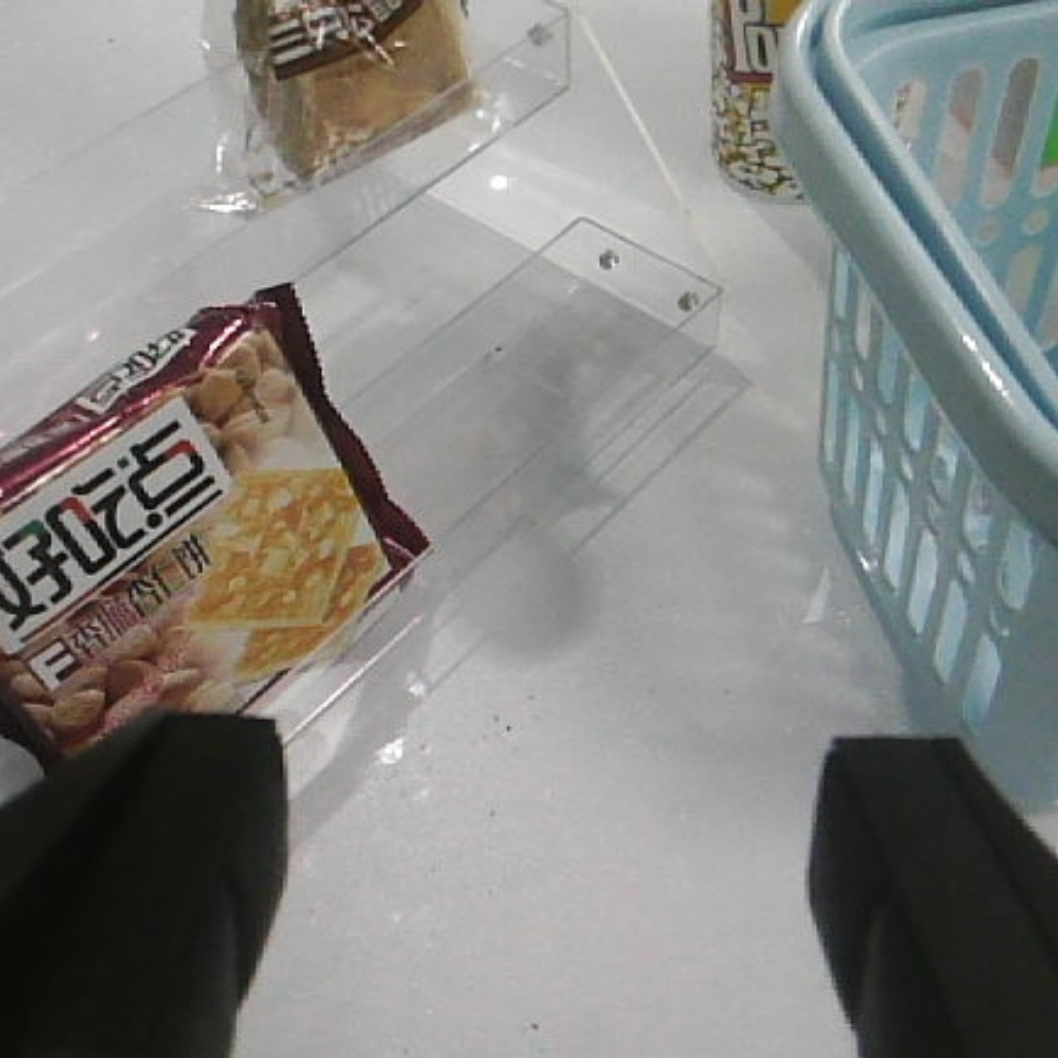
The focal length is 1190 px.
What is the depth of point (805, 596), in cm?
44.0
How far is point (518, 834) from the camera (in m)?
0.389
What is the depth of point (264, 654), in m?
0.392
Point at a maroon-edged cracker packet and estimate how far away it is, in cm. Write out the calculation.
Position in the image: (184, 537)
Edges: (53, 412), (253, 698)
Size in pixels = sqrt((253 - 53)**2 + (698 - 412)**2) = 349 px
True size ~ 11.1 cm
Distance = focal length * true size / size in pixels = 1190 * 11.1 / 349 = 37.8 cm
